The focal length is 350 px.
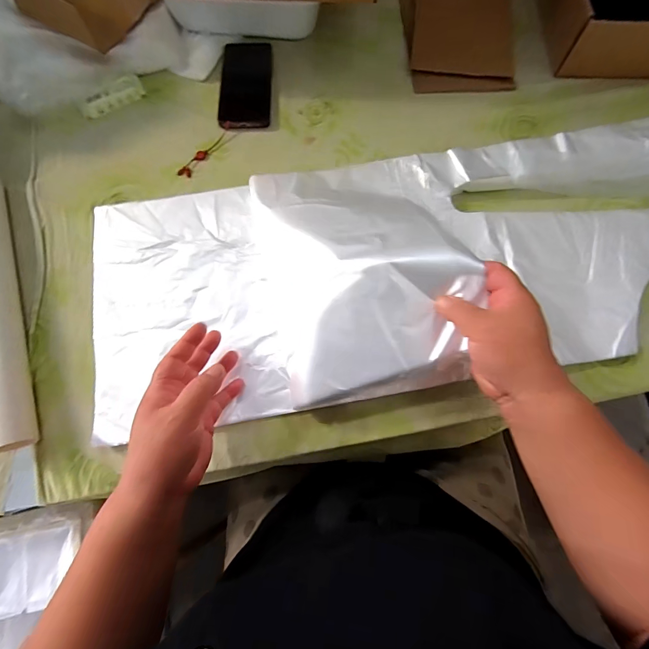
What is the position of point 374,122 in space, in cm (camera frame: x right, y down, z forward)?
(7.6, -30.6, 52.4)

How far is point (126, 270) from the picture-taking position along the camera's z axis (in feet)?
1.463

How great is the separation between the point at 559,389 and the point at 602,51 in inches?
21.39

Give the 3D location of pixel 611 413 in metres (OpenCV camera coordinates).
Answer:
(0.638, 0.198, 0.769)

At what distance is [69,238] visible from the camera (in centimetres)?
46.8

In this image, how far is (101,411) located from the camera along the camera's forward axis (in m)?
0.397

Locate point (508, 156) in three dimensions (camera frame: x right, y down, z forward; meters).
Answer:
(0.250, -0.228, 0.470)

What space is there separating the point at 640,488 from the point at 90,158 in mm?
724

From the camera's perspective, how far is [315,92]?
1.767 feet

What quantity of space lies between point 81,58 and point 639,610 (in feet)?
2.833

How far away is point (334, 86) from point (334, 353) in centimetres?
44.9

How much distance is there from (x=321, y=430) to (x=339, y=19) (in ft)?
2.182

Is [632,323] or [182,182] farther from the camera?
[182,182]

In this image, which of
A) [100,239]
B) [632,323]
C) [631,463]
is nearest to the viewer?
[631,463]

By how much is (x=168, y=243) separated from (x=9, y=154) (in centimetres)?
28.3

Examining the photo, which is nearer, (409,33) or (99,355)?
(99,355)

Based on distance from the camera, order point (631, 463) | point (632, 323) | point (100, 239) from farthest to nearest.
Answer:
point (100, 239) → point (632, 323) → point (631, 463)

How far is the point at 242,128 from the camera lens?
20.22 inches

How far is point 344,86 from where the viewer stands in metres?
0.546

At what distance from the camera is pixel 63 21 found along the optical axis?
0.474 m

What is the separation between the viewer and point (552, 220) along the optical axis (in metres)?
0.445

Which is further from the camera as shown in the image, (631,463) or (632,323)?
(632,323)

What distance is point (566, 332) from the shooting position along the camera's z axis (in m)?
0.402
